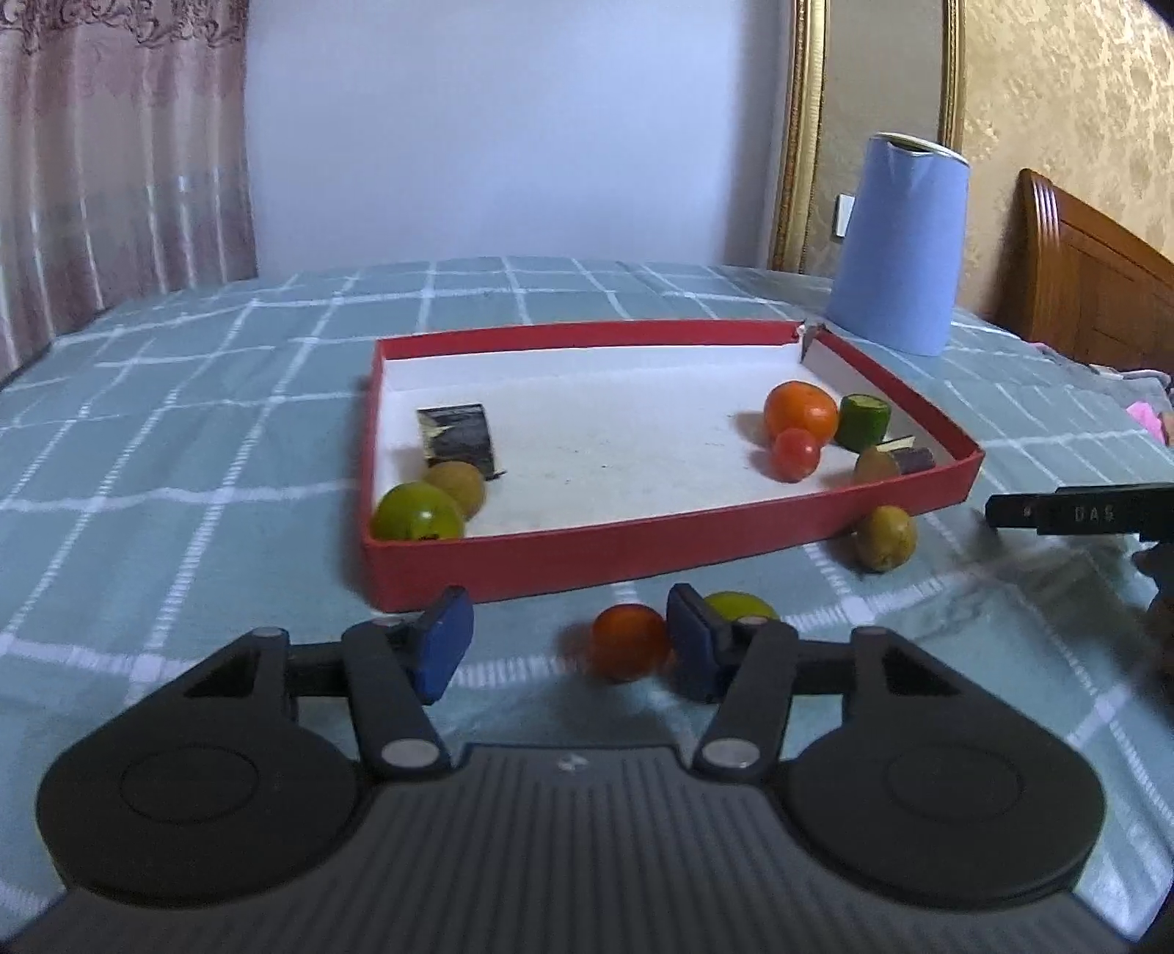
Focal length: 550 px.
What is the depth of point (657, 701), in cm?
15.6
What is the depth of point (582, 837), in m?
0.047
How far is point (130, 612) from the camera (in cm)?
15.7
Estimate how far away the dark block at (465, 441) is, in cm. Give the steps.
Real span ≈ 2.9 cm
Edges: (424, 450), (491, 437)
Span in pixels = √((491 − 424)² + (450 − 437)²) = 68 px
Depth = focal length × real span ÷ span in pixels = 550 × 2.9 ÷ 68 = 23.5 cm
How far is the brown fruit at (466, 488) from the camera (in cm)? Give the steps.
Real span ≈ 2.5 cm
Edges: (439, 463), (483, 505)
Span in pixels = √((483 − 439)² + (505 − 463)²) = 61 px
Depth = focal length × real span ÷ span in pixels = 550 × 2.5 ÷ 61 = 22.5 cm
